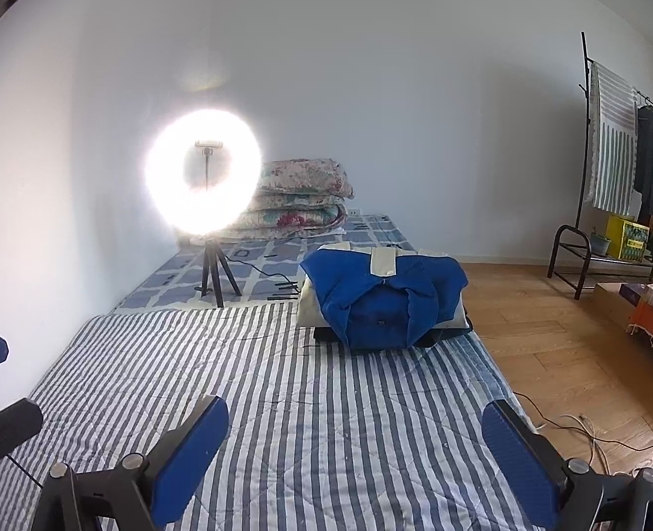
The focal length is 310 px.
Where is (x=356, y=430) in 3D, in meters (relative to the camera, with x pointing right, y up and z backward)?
(0.039, -0.228, -0.382)

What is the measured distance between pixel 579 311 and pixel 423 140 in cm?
135.0

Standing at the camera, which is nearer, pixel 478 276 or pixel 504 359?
pixel 504 359

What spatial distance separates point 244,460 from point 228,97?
184.5 cm

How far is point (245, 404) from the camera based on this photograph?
440mm

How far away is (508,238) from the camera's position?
1.902 metres

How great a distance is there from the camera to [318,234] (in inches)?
53.28

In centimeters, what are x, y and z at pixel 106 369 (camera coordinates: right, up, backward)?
(-47.8, -19.8, -50.3)

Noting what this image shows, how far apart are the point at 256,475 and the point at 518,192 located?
2.173m

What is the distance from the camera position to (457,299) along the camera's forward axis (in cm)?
52.5

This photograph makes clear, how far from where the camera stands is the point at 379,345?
0.519 meters

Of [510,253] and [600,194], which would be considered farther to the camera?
[510,253]

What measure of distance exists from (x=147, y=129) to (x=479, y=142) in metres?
1.812

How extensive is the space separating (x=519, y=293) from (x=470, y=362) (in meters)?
1.273

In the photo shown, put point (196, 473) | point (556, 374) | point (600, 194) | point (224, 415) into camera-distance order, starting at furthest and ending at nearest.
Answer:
point (600, 194)
point (556, 374)
point (224, 415)
point (196, 473)

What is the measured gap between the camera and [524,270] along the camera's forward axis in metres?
1.825

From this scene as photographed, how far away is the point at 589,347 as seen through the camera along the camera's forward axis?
95.9 centimetres

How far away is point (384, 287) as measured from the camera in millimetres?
581

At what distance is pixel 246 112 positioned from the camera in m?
1.630

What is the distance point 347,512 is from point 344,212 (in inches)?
46.71

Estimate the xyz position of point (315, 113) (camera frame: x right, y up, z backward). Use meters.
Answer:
(-0.079, 0.894, -1.646)

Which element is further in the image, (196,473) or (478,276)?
(478,276)

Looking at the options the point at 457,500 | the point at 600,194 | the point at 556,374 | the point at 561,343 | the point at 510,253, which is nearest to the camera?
the point at 457,500
